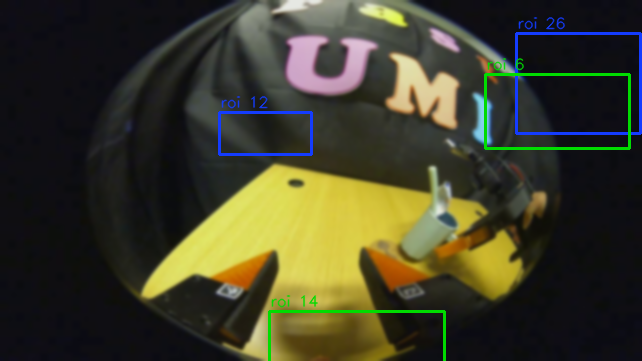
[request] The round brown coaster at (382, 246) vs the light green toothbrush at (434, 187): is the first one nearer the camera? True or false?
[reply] False
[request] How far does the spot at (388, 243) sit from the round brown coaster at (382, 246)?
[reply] 19 mm
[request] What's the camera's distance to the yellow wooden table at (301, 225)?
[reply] 319 mm
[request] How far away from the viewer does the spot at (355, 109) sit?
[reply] 471 mm
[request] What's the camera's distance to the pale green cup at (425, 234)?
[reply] 224 mm
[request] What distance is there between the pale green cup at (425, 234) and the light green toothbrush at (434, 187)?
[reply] 94 mm
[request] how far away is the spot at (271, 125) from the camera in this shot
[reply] 508 mm
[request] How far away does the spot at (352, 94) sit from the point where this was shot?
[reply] 443 mm
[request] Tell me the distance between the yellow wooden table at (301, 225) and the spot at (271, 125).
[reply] 404 mm
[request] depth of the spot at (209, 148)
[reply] 492 mm
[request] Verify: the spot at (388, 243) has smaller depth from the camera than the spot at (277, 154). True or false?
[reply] True
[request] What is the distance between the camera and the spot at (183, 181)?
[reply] 505 mm
